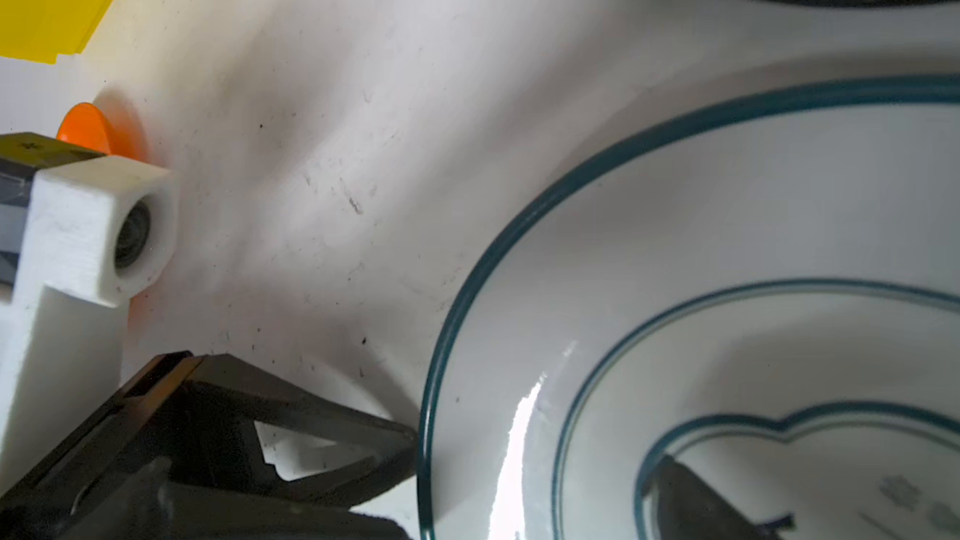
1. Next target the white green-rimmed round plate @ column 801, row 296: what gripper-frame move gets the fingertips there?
The white green-rimmed round plate is 7.9 cm to the right, 2.9 cm up and 2.0 cm forward.
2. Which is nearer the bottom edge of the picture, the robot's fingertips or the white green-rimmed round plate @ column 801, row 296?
The robot's fingertips are closer to the bottom edge than the white green-rimmed round plate @ column 801, row 296.
